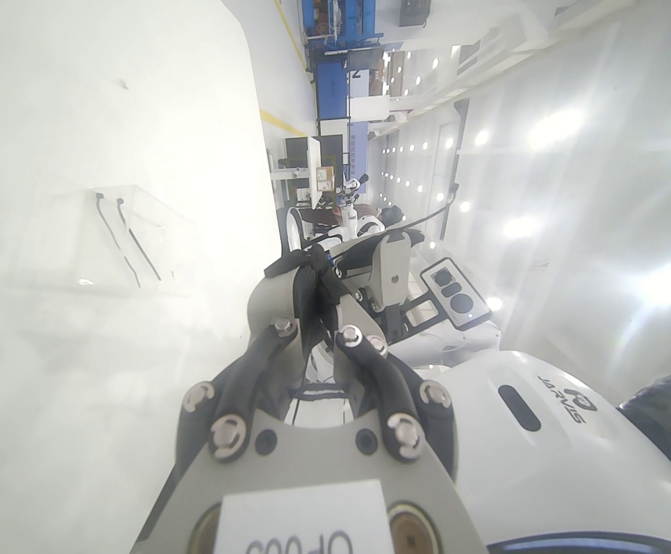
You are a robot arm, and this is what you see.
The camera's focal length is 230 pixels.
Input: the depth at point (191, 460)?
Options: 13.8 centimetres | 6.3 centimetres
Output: 6.3 centimetres
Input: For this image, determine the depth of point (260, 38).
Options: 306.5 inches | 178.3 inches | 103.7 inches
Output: 103.7 inches
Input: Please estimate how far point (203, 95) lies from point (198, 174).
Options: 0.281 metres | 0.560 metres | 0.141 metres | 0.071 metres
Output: 0.141 metres
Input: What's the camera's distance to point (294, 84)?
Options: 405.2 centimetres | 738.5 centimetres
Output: 405.2 centimetres
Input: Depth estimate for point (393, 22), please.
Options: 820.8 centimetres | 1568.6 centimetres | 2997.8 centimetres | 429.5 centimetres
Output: 429.5 centimetres
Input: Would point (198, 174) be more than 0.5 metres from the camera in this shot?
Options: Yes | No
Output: No
